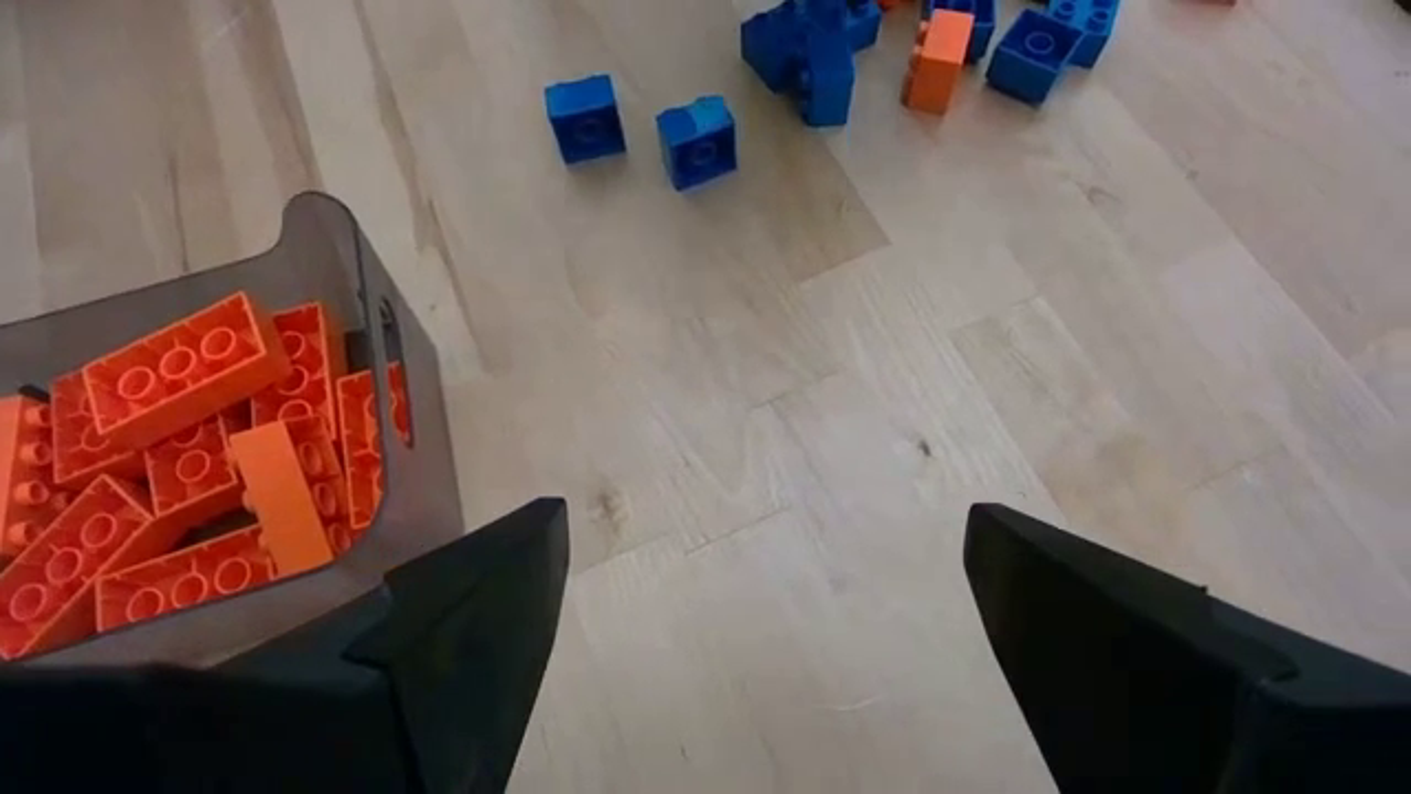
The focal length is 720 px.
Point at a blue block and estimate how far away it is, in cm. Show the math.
Pixel: (693, 124)
Endpoints: (686, 107), (711, 178)
Apparent span = √((711 - 686)² + (178 - 107)²) = 75 px
Real span ≈ 3.5 cm
Depth = focal length · real span / apparent span = 720 · 3.5 / 75 = 33.6 cm
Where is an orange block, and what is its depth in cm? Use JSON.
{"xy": [942, 34], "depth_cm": 33.0}
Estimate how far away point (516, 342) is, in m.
0.317
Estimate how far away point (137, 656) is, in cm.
21.7
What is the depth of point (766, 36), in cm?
34.8
